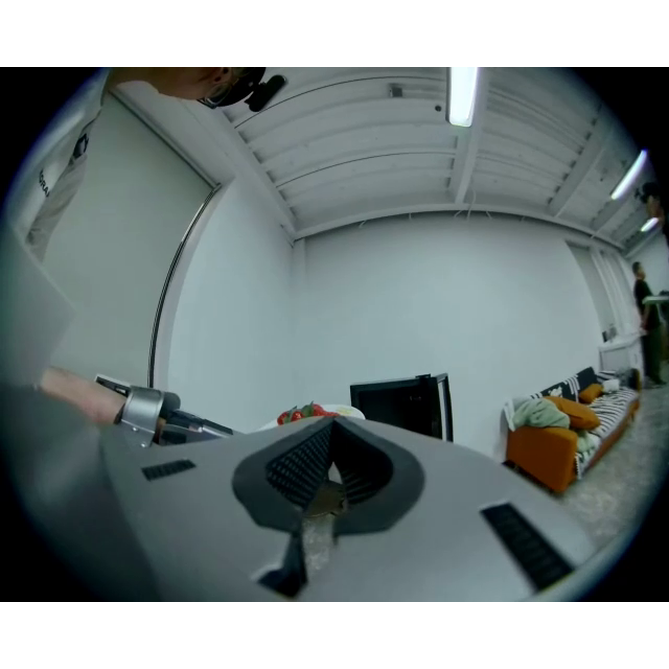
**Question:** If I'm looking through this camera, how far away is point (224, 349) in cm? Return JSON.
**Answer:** {"estimate_cm": 81}

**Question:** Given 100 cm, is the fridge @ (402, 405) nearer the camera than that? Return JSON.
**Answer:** {"estimate": true}

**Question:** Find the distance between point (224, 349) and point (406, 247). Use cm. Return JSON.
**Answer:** {"estimate_cm": 190}

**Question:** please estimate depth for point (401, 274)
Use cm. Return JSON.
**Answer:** {"estimate_cm": 145}

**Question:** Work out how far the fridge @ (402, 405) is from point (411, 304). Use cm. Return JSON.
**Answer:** {"estimate_cm": 95}

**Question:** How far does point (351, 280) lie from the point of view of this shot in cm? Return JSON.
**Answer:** {"estimate_cm": 156}

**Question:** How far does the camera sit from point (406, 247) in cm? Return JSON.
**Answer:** {"estimate_cm": 152}

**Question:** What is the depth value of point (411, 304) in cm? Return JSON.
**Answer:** {"estimate_cm": 136}

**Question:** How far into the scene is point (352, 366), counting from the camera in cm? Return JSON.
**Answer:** {"estimate_cm": 135}

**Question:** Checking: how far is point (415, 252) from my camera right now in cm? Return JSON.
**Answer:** {"estimate_cm": 148}

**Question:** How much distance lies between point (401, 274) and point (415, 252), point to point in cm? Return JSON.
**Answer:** {"estimate_cm": 34}

